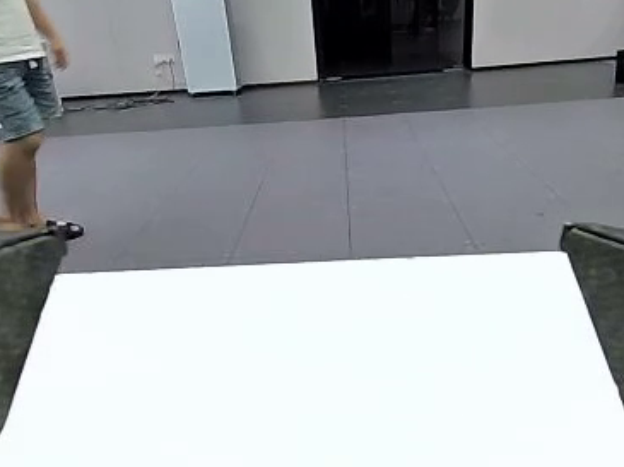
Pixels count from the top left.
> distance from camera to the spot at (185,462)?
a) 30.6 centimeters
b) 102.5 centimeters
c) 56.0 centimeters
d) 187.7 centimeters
a)
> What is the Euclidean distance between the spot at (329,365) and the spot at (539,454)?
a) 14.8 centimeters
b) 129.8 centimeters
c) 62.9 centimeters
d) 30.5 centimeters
a)
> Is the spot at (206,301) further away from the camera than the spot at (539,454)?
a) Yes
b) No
a)
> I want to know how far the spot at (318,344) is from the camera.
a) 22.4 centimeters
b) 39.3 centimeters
b)
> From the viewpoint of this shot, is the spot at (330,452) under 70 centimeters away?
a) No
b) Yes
b)
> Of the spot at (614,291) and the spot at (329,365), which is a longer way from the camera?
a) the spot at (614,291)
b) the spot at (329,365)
b)
